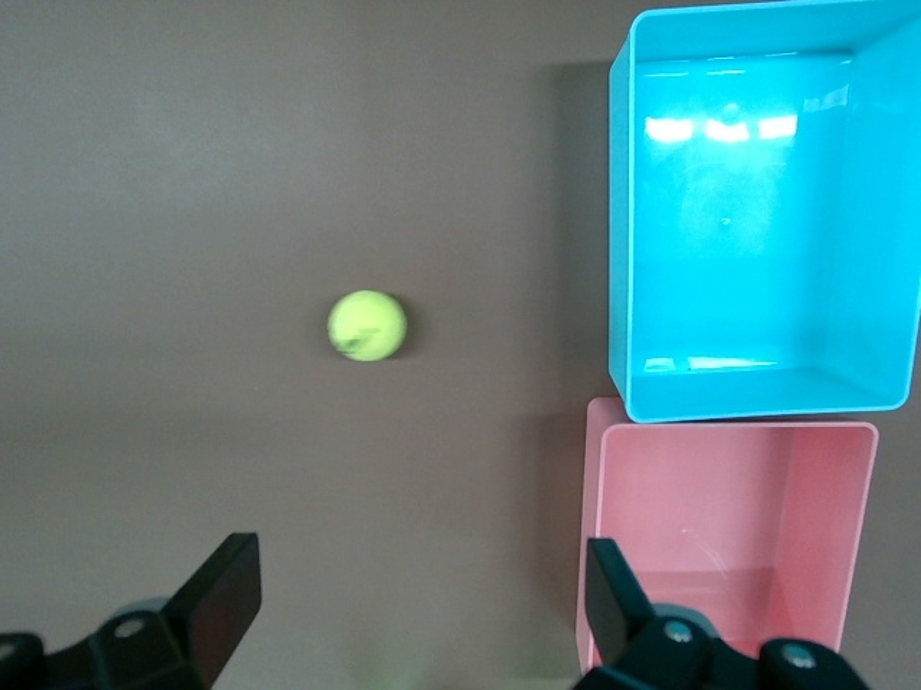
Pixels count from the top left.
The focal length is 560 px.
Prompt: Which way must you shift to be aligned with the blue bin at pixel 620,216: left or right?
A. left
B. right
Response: B

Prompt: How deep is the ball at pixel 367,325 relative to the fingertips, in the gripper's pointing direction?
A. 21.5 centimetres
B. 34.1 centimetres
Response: B

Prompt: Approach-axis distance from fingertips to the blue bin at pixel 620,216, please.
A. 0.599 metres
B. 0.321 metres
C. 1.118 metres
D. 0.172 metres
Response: B

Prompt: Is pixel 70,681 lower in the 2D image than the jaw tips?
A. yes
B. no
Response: A

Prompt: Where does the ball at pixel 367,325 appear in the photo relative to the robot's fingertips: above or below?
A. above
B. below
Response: A

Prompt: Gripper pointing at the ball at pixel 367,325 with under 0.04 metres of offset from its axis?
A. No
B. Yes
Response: A

